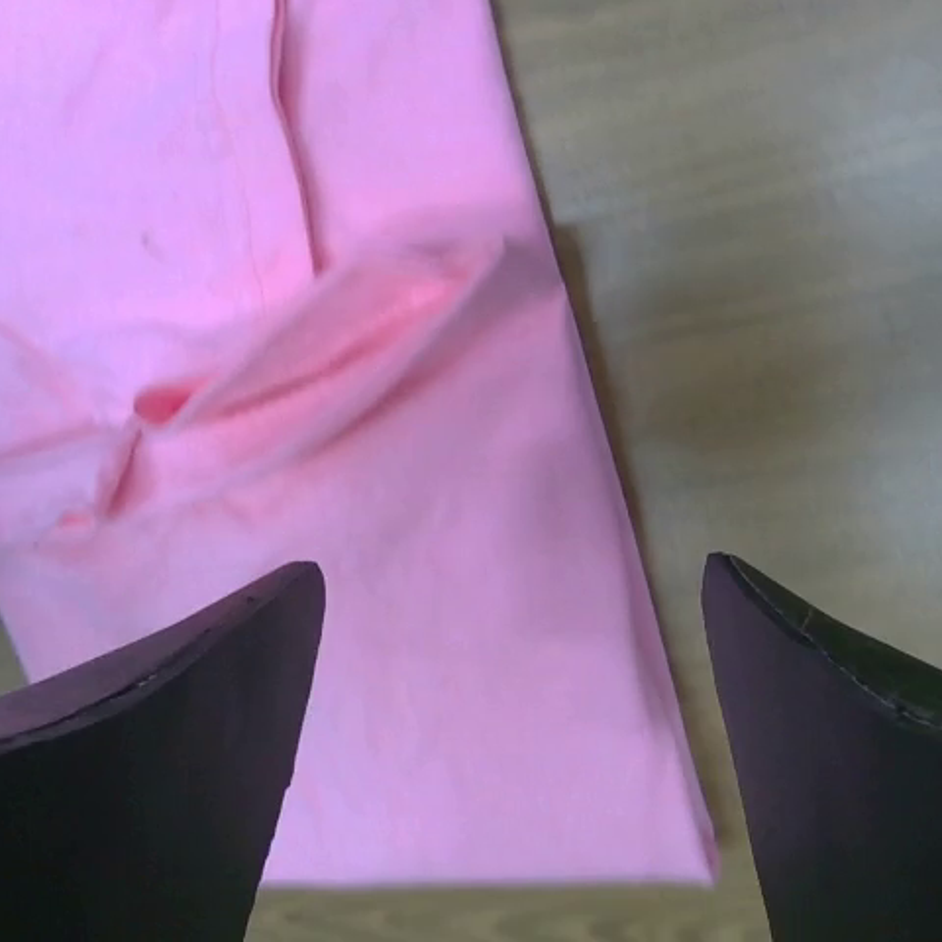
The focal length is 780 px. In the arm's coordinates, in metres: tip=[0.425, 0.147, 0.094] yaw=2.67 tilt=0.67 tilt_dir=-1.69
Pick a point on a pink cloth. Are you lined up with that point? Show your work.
Pink cloth: at (240, 318)
Where the gripper would land if lowered straight down: (581, 490)
Offset right in the image ≈ -0.096 m
Offset up in the image ≈ 0.045 m
Image right, in the arm's axes = (cos(yaw), sin(yaw)) = (cos(2.67), sin(2.67)) = (-0.891, 0.454)
Image up, in the arm's axes = (-sin(yaw), cos(yaw)) = (-0.454, -0.891)
Move = offset right * image right + offset up * image up = -0.096 * (-0.891, 0.454) + 0.045 * (-0.454, -0.891) = (0.065, -0.084) m
Goal = tip + move = (0.425, 0.147) + (0.065, -0.084) = (0.490, 0.063) m
Distance to move = sqrt(0.065^2 + (-0.084)^2) = 0.106 m
Lined up (within 0.02 m)? 0.106 >= 0.02, so no
